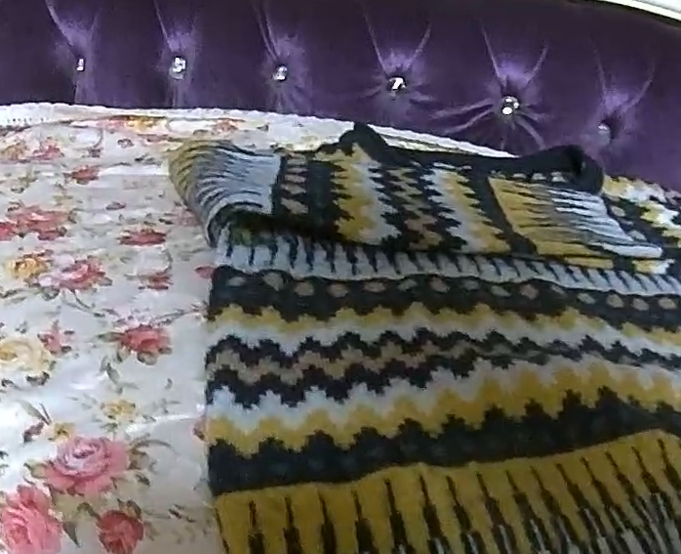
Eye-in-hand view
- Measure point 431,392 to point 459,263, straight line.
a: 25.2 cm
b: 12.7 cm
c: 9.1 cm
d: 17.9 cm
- b
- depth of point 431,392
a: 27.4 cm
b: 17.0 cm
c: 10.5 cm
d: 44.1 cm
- a
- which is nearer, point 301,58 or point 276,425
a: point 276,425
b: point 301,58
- a
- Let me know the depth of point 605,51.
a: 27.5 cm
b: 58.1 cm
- b
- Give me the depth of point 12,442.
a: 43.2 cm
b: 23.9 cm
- b
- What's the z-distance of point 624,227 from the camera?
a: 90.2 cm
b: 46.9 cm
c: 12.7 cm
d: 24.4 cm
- b
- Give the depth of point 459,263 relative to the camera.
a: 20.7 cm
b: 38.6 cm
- b
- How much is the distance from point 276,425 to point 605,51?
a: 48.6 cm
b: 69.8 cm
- a
